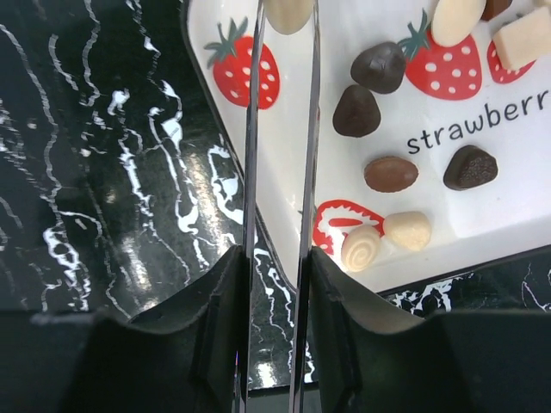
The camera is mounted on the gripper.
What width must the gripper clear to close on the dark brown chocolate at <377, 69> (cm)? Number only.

3.2

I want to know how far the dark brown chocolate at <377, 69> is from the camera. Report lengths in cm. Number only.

22.2

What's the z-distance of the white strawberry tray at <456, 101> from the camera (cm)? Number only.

23.2

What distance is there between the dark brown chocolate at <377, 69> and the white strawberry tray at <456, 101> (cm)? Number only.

6.1

